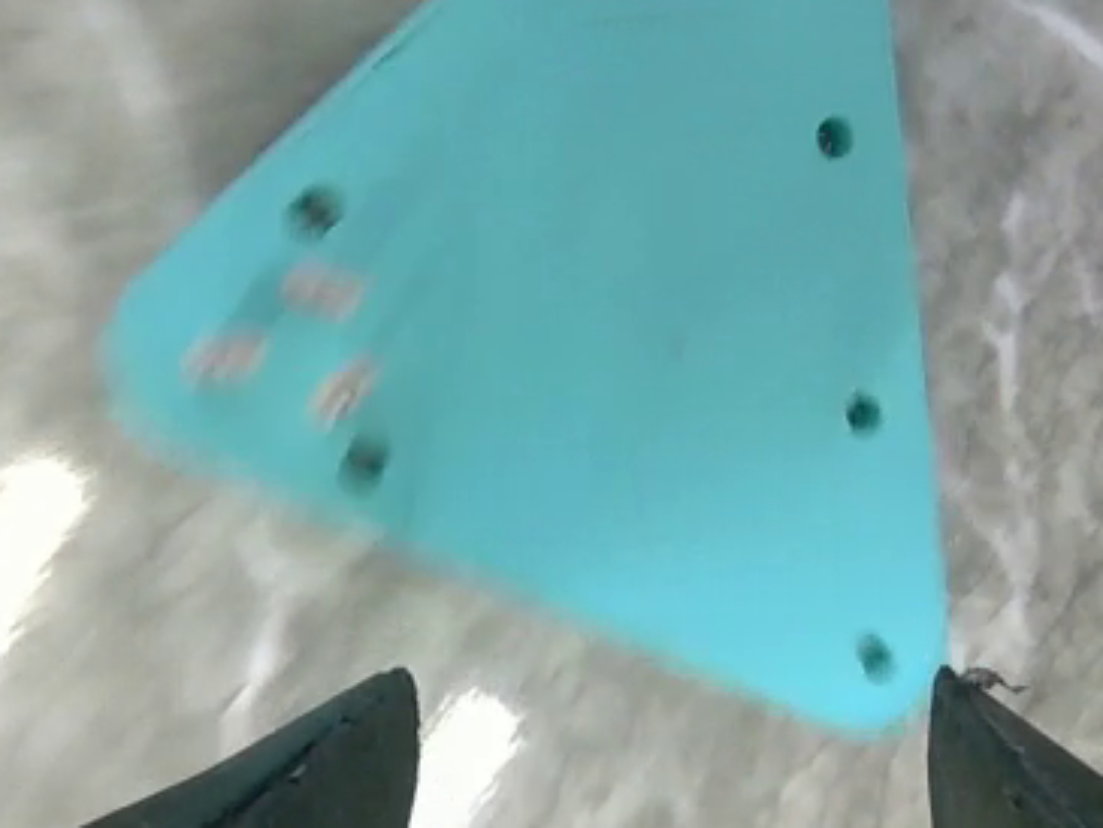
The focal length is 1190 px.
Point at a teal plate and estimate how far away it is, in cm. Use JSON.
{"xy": [596, 294], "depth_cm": 18.0}
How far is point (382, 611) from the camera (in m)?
0.214
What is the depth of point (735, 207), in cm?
18.4
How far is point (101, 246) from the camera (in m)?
0.185
